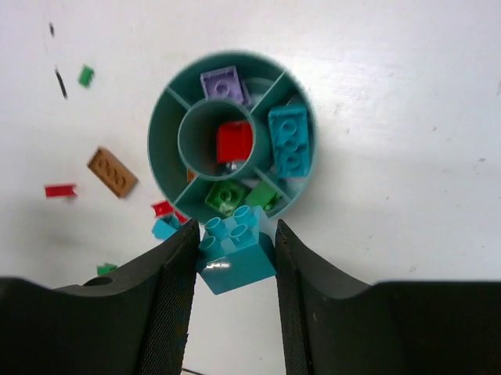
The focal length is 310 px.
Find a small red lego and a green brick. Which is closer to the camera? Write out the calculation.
Small red lego: at (233, 134), depth ≈ 26.4 cm
Green brick: at (227, 194), depth ≈ 31.1 cm
Comparison: 26.4 < 31.1
Closer: small red lego
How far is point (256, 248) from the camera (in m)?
0.12
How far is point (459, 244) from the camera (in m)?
0.30
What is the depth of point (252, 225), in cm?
13.7
